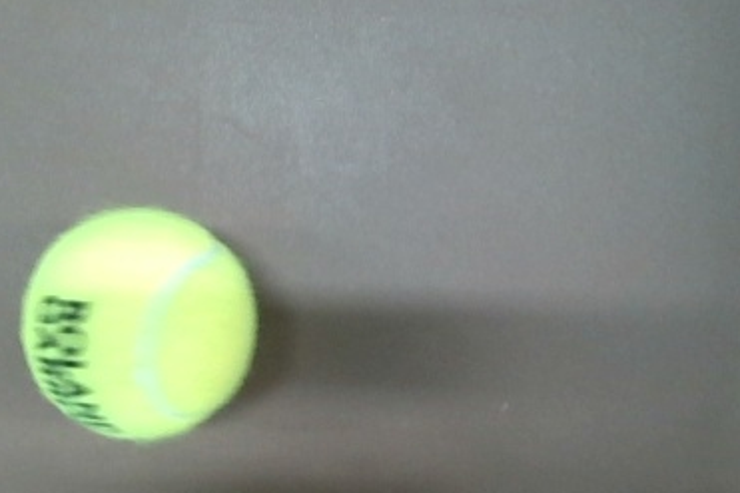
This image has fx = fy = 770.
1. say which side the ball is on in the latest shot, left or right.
left
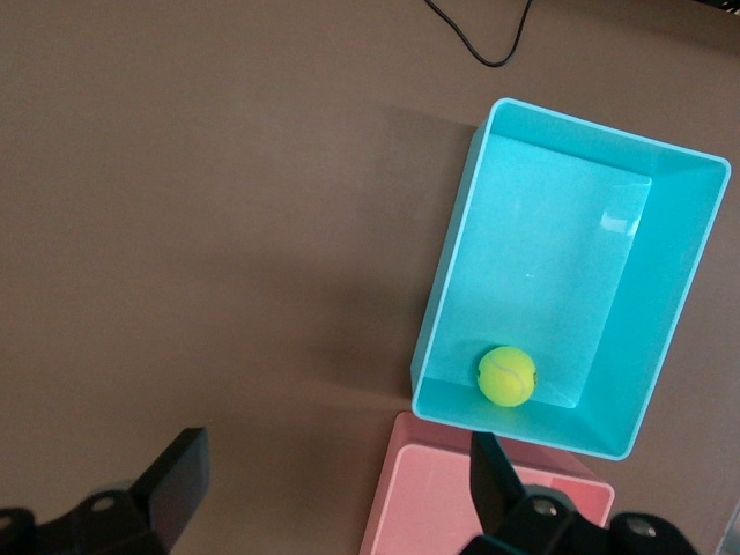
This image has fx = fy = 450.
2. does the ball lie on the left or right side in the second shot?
right
